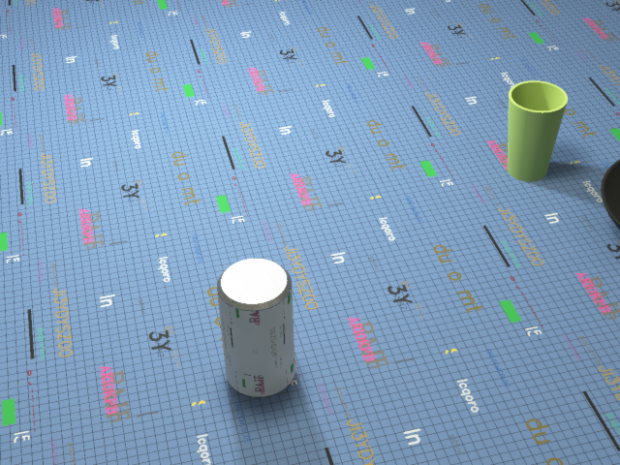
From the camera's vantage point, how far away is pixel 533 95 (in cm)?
117.7

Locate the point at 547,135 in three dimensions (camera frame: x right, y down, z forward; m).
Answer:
(0.267, -0.109, 1.145)

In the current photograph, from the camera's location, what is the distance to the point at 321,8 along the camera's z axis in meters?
1.52

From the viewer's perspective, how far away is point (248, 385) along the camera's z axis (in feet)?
3.08

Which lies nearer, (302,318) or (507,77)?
(302,318)

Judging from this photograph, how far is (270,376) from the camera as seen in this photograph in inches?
36.68

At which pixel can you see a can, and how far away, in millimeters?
[257, 326], 887 millimeters

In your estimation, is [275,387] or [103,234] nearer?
[275,387]

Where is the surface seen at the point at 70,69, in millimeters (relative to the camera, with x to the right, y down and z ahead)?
(-330, -225, 1404)

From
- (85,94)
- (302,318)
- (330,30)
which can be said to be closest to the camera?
(302,318)

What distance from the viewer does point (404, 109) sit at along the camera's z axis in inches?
51.70

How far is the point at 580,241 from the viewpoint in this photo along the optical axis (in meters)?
1.11

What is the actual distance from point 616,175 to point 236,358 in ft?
1.64

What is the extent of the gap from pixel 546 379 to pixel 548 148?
0.31 meters

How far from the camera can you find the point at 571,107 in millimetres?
1311

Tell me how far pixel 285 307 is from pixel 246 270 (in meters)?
0.05

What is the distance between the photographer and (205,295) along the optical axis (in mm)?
1058

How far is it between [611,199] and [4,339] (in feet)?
2.17
